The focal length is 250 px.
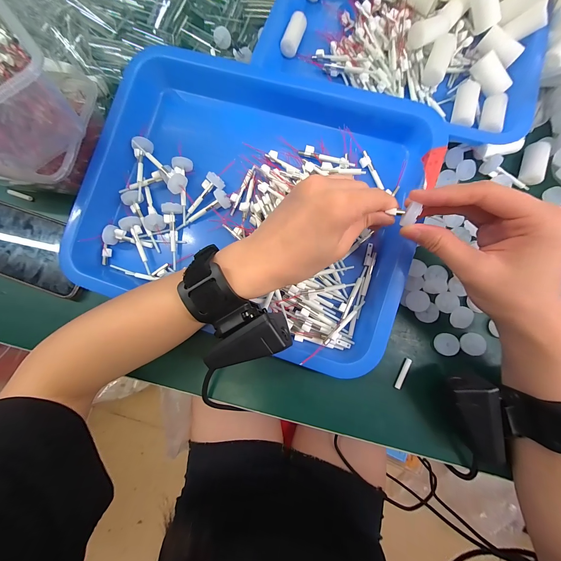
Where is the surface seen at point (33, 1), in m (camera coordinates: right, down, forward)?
(-0.304, -0.344, 0.304)

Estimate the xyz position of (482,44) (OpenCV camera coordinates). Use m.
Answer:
(0.211, -0.247, 0.258)

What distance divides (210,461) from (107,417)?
73.0cm

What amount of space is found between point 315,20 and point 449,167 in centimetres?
23.8

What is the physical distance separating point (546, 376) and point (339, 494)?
35.0 centimetres

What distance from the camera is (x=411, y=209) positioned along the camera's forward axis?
0.605 ft

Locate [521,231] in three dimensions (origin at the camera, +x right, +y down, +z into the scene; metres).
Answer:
(0.153, -0.031, 0.157)

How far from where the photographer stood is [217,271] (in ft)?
0.573

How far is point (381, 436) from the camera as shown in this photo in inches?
9.28

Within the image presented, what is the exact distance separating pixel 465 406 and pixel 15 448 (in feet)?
1.056

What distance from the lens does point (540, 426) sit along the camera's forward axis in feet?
0.585

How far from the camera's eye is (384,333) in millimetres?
220

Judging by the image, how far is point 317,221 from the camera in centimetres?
16.0

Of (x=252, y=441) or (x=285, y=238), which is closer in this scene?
(x=285, y=238)

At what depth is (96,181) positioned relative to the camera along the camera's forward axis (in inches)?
10.06

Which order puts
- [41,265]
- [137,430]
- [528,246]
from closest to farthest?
1. [528,246]
2. [41,265]
3. [137,430]

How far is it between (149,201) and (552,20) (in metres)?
0.453

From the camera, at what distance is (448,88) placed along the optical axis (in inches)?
10.70

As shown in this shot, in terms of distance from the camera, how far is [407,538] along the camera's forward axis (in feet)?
1.812

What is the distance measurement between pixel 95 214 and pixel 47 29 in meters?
0.259

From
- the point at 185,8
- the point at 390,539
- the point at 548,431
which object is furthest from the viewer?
the point at 390,539

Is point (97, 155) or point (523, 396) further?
point (97, 155)

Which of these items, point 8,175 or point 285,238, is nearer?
point 285,238
